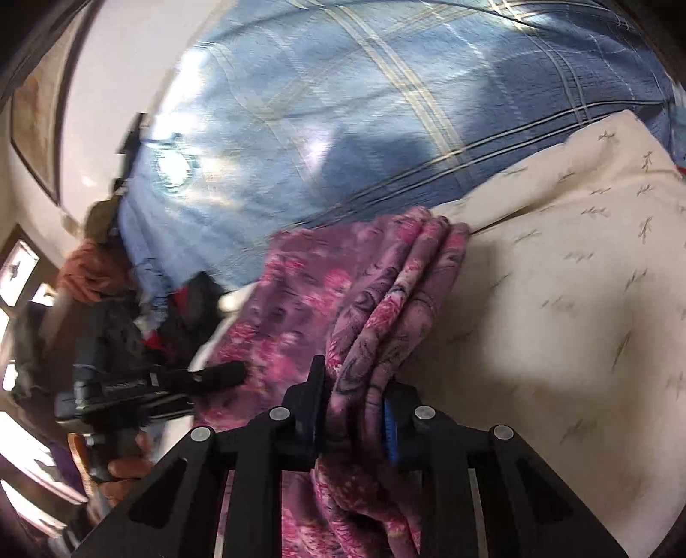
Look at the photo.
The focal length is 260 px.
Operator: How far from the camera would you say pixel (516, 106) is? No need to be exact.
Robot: 16 centimetres.
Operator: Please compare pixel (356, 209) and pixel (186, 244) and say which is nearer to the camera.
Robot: Pixel (356, 209).
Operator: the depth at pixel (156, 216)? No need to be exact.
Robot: 45 centimetres.
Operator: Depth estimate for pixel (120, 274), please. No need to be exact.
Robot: 64 centimetres.
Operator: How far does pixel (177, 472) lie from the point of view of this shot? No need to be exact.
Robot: 5 centimetres.
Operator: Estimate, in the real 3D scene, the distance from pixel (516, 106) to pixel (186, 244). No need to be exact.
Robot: 57 centimetres.
